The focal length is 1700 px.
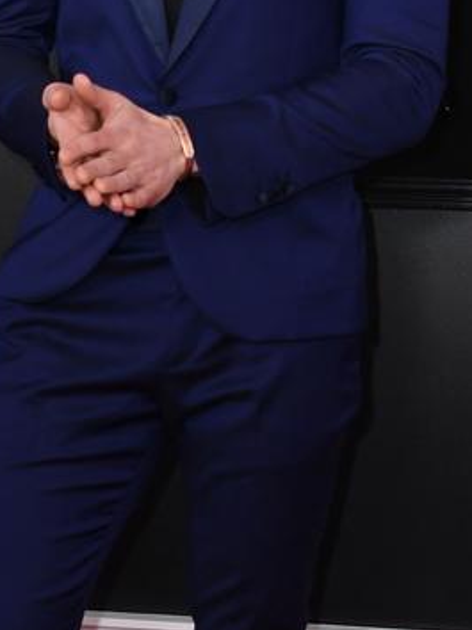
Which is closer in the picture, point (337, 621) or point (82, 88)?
point (82, 88)

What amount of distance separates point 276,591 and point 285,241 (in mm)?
458

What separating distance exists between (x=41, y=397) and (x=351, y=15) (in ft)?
2.08

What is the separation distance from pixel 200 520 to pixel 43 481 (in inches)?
8.3

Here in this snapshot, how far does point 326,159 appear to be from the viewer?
208 cm

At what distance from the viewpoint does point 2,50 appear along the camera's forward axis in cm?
219

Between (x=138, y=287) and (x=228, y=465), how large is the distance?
255 mm

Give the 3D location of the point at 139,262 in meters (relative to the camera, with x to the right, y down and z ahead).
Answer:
(-0.12, -0.07, 2.16)

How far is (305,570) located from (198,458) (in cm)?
21

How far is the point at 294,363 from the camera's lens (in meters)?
2.17

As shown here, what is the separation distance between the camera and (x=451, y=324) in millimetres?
2742

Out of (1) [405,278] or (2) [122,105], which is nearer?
(2) [122,105]

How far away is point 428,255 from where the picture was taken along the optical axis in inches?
107

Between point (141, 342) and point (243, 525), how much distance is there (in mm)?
272

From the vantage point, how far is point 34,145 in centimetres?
208

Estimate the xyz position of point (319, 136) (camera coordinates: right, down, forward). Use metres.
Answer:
(0.10, -0.22, 2.06)

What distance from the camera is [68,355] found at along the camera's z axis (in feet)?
7.20

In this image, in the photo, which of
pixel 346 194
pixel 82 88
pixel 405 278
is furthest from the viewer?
pixel 405 278

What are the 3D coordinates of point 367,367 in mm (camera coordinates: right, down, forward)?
(211, 83, 2766)

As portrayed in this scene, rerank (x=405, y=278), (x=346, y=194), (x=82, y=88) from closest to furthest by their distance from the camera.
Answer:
1. (x=82, y=88)
2. (x=346, y=194)
3. (x=405, y=278)

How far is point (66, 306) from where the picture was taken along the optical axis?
219 cm

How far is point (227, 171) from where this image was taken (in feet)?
6.61

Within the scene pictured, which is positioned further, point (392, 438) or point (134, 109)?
point (392, 438)
